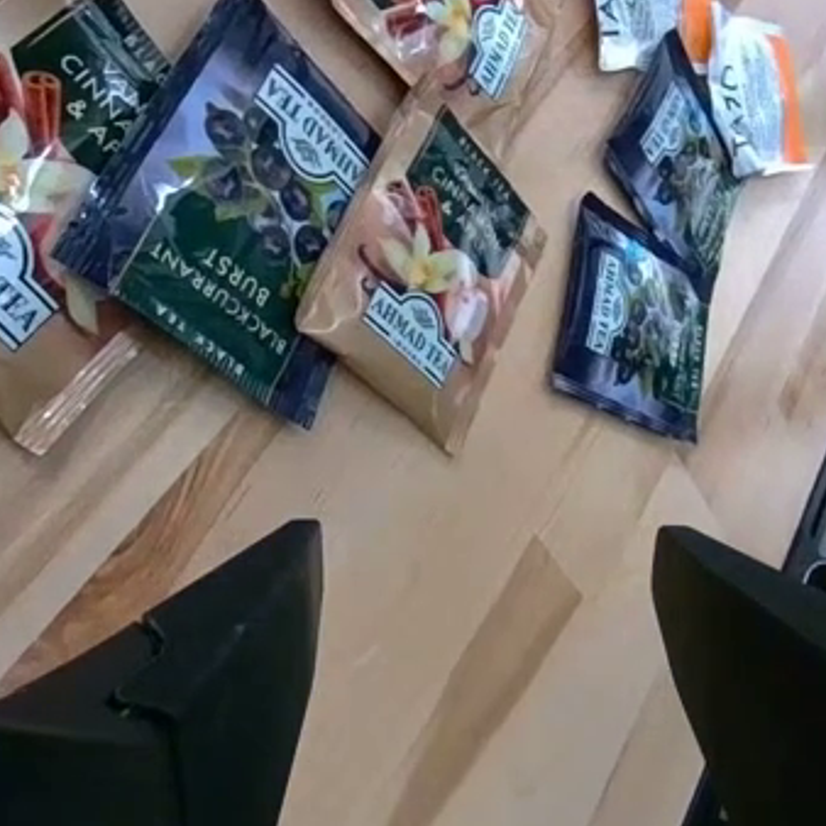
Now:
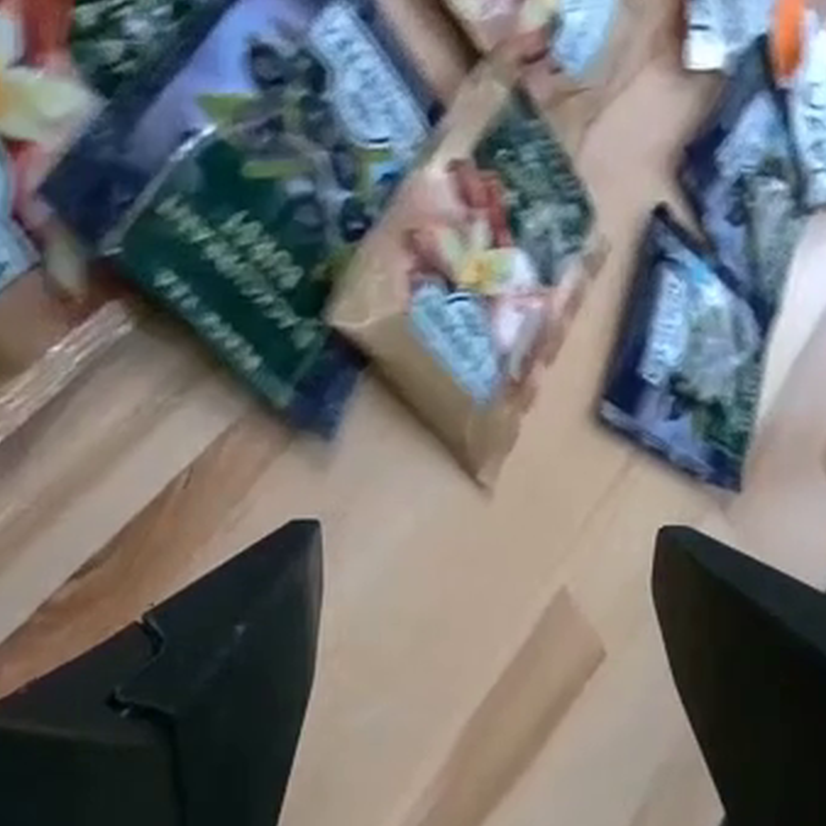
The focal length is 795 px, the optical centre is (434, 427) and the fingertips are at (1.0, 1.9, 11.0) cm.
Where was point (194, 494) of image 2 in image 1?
[203, 481]
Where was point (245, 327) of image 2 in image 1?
[229, 341]
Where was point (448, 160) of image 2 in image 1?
[387, 182]
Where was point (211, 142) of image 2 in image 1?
[183, 196]
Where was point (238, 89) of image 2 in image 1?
[201, 150]
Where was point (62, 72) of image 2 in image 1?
[63, 157]
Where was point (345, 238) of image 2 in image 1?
[304, 259]
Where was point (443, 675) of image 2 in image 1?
[431, 622]
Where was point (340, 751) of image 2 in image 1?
[338, 696]
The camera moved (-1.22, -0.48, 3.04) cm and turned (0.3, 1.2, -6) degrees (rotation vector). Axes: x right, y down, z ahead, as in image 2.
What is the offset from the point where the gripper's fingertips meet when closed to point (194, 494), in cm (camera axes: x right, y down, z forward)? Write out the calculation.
Same point in image 1: (203, 481)
Lens distortion: small
With the camera's turn undone = (203, 481) rotated by (-0.3, -1.2, 6) degrees = (180, 460)
Shift in y = 460 − 494 = -34 px
Pixels from centre = 460 − 427 = 33 px
Depth = (focal length × move down − pixels from centre × move ahead) ÷ shift = (795 × (-0.48) − 33 × 3.04) ÷ (-34) = (-381.6 − 100.32) ÷ (-34) = -481.92 ÷ (-34) = 14.2 cm
Right of the camera = (x − centre x) × depth ÷ focal length = (194 − 434) × 14.2 ÷ 795 = -4.3 cm
Down from the camera = (y − centre y) × depth ÷ focal length = (494 − 427) × 14.2 ÷ 795 = 1.2 cm
Offset = (right, down, depth) − fingertips = (-4.3, 1.2, 14.2) − (1.0, 1.9, 11.0) = (-5.3, -0.7, 3.2) cm
Would closing now pinch that exact spot? no
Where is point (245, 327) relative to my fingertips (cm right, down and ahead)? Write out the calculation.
Same point in image 1: (229, 341)
Lens distortion: small
With the camera's turn undone = (229, 341) rotated by (-0.3, -1.2, 6) degrees = (221, 323)
Shift in x = 221 − 245 = -24 px
Pixels from centre = 221 − 434 = -213 px
Depth = (focal length × move right − pixels from centre × move ahead) ÷ shift = (795 × (-1.22) − (-213) × 3.04) ÷ (-24) = (-969.9 − (-647.52)) ÷ (-24) = -322.38 ÷ (-24) = 13.4 cm
Right of the camera = (x − centre x) × depth ÷ focal length = (245 − 434) × 13.4 ÷ 795 = -3.2 cm
Down from the camera = (y − centre y) × depth ÷ focal length = (327 − 427) × 13.4 ÷ 795 = -1.7 cm
Offset = (right, down, depth) − fingertips = (-3.2, -1.7, 13.4) − (1.0, 1.9, 11.0) = (-4.2, -3.6, 2.4) cm
Would closing now pinch that exact spot? no
